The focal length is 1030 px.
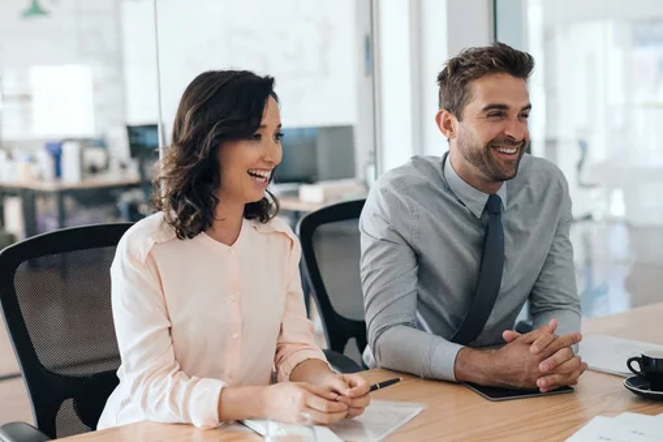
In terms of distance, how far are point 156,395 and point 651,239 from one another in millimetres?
2712

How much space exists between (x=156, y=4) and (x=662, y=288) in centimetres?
230

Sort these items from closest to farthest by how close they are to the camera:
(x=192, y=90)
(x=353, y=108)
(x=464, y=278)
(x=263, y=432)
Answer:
(x=263, y=432) → (x=192, y=90) → (x=464, y=278) → (x=353, y=108)

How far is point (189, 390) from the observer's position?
179 centimetres

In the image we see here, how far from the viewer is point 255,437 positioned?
5.57 feet

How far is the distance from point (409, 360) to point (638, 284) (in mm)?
2279

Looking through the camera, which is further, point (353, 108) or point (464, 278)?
point (353, 108)

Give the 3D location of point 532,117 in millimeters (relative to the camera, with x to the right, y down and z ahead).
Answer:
(807, -414, 4160)

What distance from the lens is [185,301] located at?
6.37 feet

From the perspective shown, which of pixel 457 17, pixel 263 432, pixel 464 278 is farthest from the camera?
pixel 457 17

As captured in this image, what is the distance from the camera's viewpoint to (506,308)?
2487 millimetres

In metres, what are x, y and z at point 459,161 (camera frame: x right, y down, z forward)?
(0.31, -0.14, 2.49)

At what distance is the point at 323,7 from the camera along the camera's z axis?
4591 mm

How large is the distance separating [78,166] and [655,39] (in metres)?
2.34

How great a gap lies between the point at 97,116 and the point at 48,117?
0.20m

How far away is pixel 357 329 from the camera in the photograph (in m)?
2.79

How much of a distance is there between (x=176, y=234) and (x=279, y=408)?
41 centimetres

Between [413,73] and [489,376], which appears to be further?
[413,73]

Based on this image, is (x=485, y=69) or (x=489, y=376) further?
(x=485, y=69)

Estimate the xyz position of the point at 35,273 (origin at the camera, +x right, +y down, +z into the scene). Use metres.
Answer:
(-0.63, 0.11, 2.18)

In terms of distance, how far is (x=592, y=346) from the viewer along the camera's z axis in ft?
7.53

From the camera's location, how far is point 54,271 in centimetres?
225

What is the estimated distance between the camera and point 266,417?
1765mm
